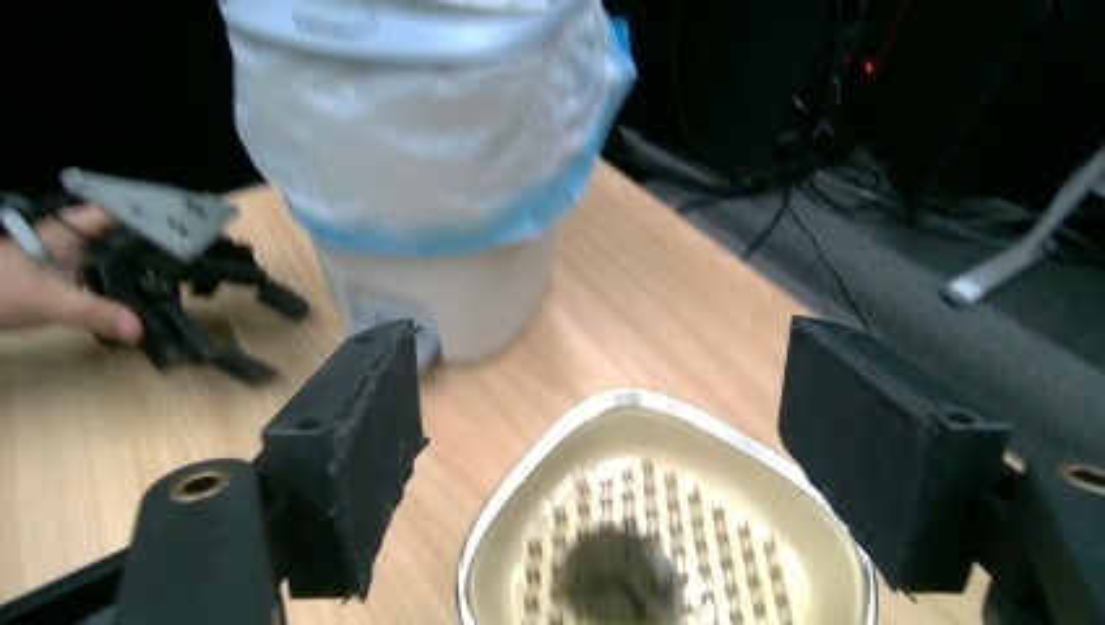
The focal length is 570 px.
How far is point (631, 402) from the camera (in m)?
0.273
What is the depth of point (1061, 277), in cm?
164.8
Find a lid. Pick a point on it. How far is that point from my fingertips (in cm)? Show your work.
Where the fingertips would meet: pixel (596, 345), depth ~ 11.2 cm
Lid: pixel (363, 32), depth ~ 26.6 cm
Ahead = object depth - fingertip depth = 26.6 - 11.2 = 15.4 cm
Right of the fingertips ~ -9.8 cm
Down from the fingertips ~ -13.9 cm
Total distance = sqrt(ahead**2 + right**2 + down**2) = sqrt(15.4**2 + (-9.8)**2 + (-13.9)**2) = 22.9 cm
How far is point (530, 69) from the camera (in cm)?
29.1
